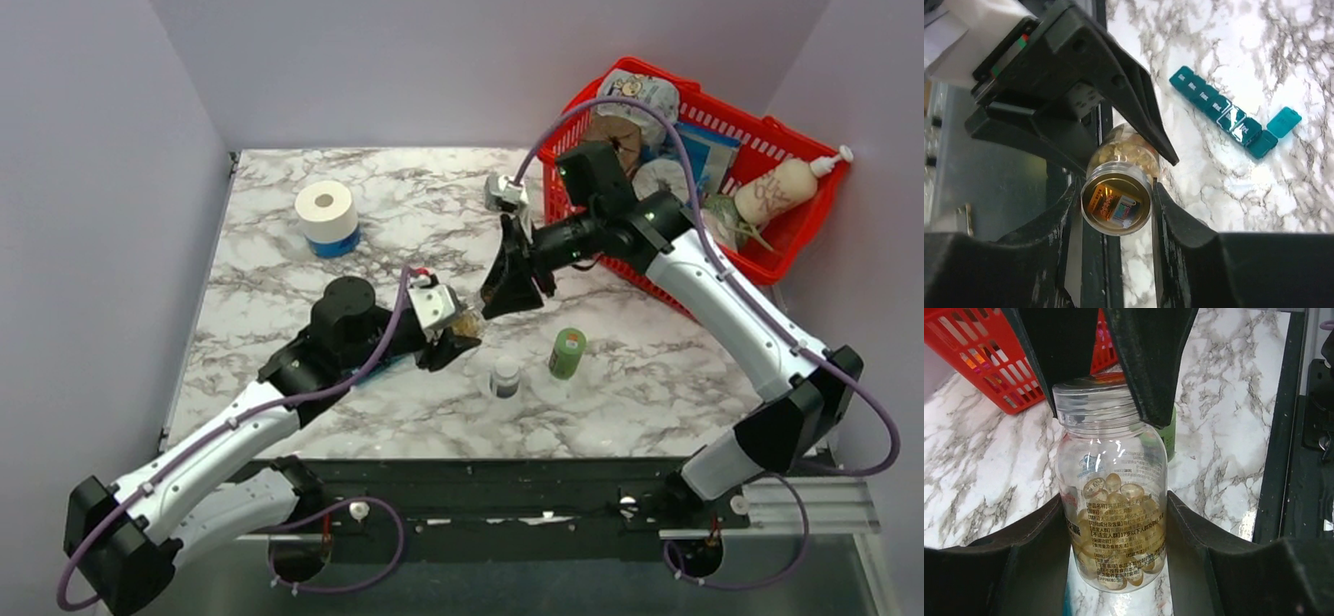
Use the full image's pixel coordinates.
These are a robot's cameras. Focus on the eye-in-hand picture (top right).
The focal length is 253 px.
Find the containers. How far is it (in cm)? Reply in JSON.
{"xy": [1222, 118], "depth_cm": 39.2}
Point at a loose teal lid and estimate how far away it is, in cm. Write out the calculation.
Position in the image: (1284, 121)
Edge pixels: (1276, 114), (1291, 129)
Apparent size = sqrt((1291 - 1276)^2 + (129 - 114)^2) = 21 px
Actual size: about 2.9 cm
Depth = focal length * actual size / apparent size = 253 * 2.9 / 21 = 34.9 cm
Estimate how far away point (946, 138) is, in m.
0.69
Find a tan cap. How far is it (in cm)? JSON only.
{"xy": [1116, 201], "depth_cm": 13.1}
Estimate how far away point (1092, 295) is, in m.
0.43
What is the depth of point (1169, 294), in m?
0.07
